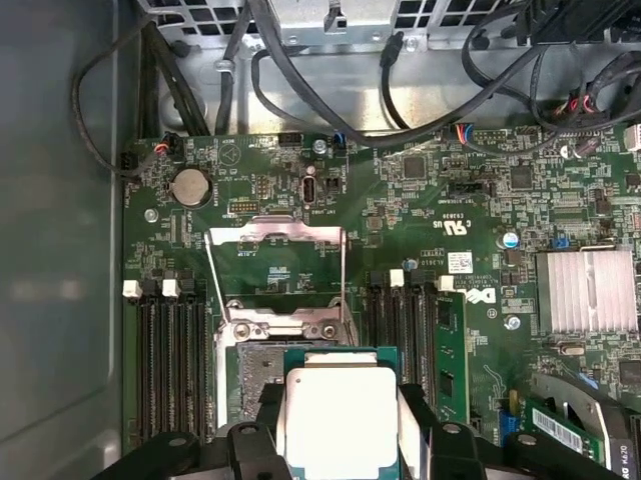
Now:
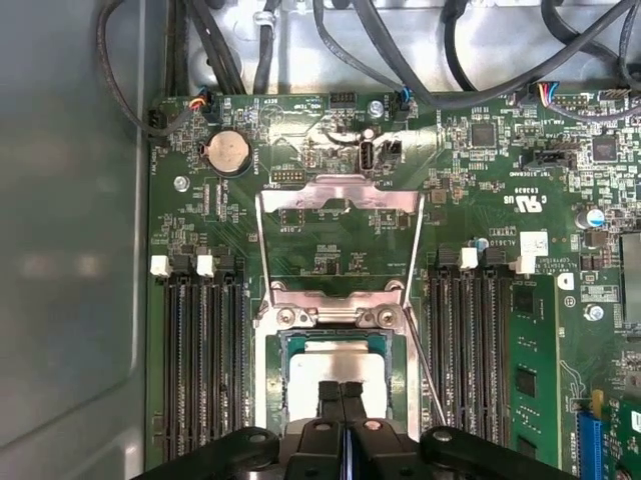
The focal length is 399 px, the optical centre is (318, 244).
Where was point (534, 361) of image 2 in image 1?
[451, 366]
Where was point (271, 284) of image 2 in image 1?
[228, 303]
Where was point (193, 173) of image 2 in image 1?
[161, 206]
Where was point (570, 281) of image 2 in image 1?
[492, 295]
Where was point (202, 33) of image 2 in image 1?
[169, 81]
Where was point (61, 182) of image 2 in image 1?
[41, 225]
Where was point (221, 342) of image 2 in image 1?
[187, 353]
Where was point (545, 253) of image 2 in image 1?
[470, 271]
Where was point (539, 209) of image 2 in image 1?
[464, 232]
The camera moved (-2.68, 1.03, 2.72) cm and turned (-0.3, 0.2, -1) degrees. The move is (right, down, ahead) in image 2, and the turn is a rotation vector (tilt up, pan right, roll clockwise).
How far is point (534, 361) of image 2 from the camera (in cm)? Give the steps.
Match in image 1: (451, 366)
Lens distortion: small
Corrected for the turn = (451, 366) rotated by (0.3, -0.2, 1) degrees = (447, 366)
Parallax in x = 447 - 534 = -87 px
Pixels from centre = 447 - 318 = 129 px
Depth = (focal length * move right - pixels from centre * move ahead) / parallax = (399 * (-2.68) - 129 * 2.72) / (-87) = (-1069.32 - 350.88) / (-87) = -1420.2 / (-87) = 16.3 cm
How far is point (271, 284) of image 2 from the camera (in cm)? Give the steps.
Match in image 1: (228, 303)
Lens distortion: small
Corrected for the turn = (228, 303) rotated by (0.3, -0.2, 1) degrees = (226, 299)
Parallax in x = 226 - 271 = -45 px
Pixels from centre = 226 - 318 = -92 px
Depth = (focal length * move right - pixels from centre * move ahead) / parallax = (399 * (-2.68) - (-92) * 2.72) / (-45) = (-1069.32 - (-250.24)) / (-45) = -819.08 / (-45) = 18.2 cm
